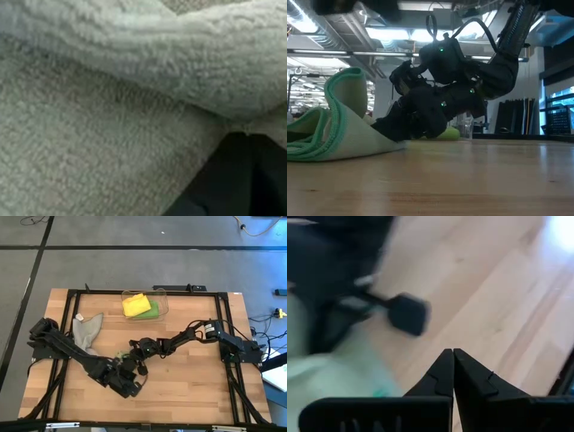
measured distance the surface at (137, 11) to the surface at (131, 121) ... 1 inch
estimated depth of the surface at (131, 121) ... 4 inches
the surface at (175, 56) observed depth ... 4 inches
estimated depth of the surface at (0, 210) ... 4 inches
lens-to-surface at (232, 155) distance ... 4 inches
